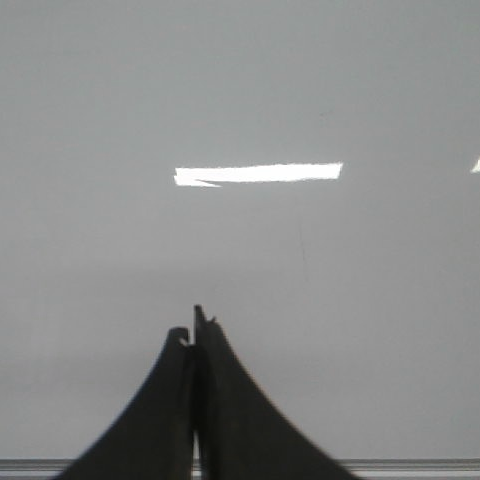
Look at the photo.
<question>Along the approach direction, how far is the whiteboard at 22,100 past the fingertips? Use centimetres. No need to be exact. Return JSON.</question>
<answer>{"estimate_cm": 27}</answer>
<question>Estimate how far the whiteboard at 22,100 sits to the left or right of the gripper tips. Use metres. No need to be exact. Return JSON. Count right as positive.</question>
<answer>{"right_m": -0.13}</answer>
